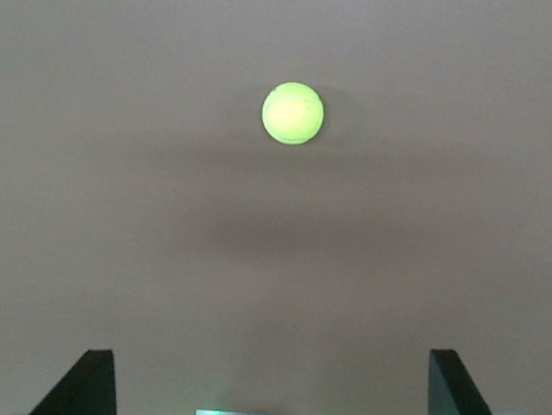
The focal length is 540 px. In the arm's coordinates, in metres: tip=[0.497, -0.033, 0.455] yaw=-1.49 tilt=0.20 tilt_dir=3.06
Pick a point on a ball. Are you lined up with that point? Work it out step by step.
Ball: at (293, 115)
Where the gripper would land: (309, 105)
Offset right in the picture ≈ -0.016 m
Offset up in the picture ≈ -0.010 m
Picture right, in the arm's axes = (cos(yaw), sin(yaw)) = (cos(-1.49), sin(-1.49)) = (0.081, -0.997)
Picture up, in the arm's axes = (-sin(yaw), cos(yaw)) = (0.997, 0.081)
Move = offset right × picture right + offset up × picture up = -0.016 × (0.081, -0.997) + (-0.010) × (0.997, 0.081) = (-0.011, 0.015) m
Goal = tip + move = (0.497, -0.033) + (-0.011, 0.015) = (0.486, -0.018) m
Length of the move = √((-0.011)² + 0.015²) = 0.019 m
Lined up (within 0.02 m)? 0.019 < 0.02, so yes
